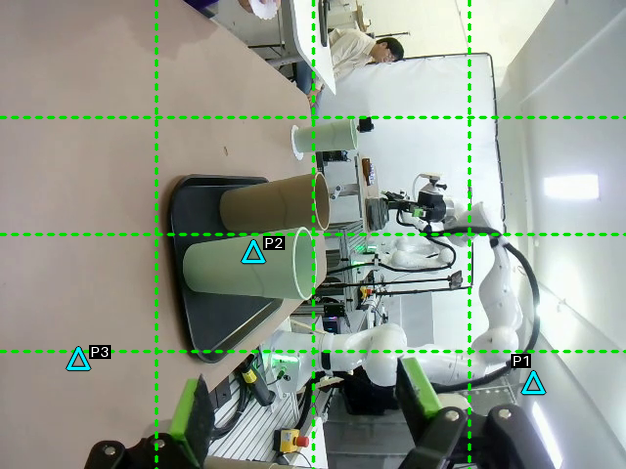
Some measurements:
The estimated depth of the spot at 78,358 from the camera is 26cm.
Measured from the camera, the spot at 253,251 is 40cm away.
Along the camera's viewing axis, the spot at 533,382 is 318cm out.
